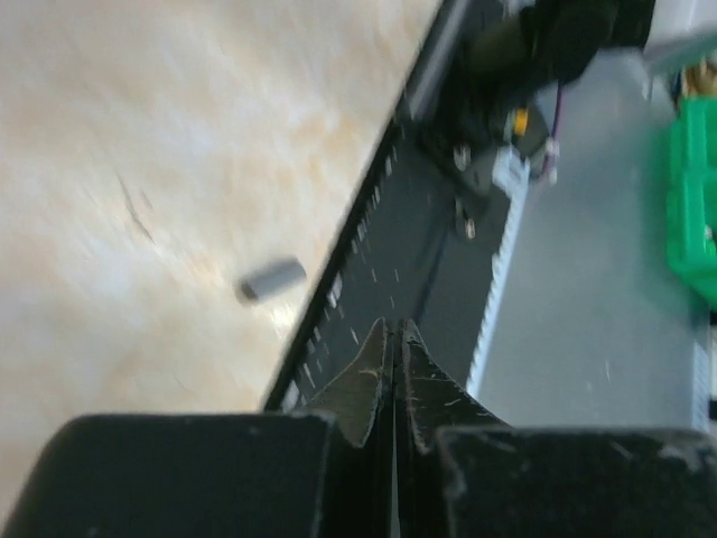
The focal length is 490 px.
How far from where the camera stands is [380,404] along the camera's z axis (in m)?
0.084

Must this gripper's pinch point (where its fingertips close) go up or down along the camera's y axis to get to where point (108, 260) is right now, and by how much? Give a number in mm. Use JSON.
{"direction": "up", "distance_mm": 23}

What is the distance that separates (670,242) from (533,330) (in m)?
0.306

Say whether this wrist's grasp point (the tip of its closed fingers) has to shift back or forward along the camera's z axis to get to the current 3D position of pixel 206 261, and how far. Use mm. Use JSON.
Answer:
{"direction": "forward", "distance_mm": 90}

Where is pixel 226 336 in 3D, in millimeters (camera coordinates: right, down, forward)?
(-63, 33, 238)

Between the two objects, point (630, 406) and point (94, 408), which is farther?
point (630, 406)

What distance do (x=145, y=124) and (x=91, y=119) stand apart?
0.072ft

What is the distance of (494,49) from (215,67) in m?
0.195

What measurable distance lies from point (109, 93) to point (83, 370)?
12.3cm

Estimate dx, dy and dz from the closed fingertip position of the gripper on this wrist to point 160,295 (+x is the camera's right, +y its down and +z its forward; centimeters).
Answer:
(-10.0, -0.8, 7.5)

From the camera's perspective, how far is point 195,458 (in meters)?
0.034

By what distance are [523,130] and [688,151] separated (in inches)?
11.84

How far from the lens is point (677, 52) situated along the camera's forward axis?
1.899ft

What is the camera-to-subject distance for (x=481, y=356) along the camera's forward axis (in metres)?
0.330

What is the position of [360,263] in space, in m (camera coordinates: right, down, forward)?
(0.002, -0.003, 0.290)

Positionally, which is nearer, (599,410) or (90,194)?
(90,194)

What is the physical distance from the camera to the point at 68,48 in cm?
22.0

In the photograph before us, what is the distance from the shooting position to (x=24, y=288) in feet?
0.643

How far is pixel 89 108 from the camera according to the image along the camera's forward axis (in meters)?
0.221

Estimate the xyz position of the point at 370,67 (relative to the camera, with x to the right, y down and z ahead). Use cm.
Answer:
(0.8, -13.6, 32.6)

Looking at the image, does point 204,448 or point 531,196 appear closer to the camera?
point 204,448

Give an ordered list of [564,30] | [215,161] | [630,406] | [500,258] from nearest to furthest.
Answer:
[215,161]
[564,30]
[500,258]
[630,406]

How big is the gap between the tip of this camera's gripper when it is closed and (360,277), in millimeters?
140

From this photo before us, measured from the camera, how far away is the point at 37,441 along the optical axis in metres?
0.190

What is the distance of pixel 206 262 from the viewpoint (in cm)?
23.9

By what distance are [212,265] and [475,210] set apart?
0.647 feet

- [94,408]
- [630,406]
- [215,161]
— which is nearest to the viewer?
[94,408]
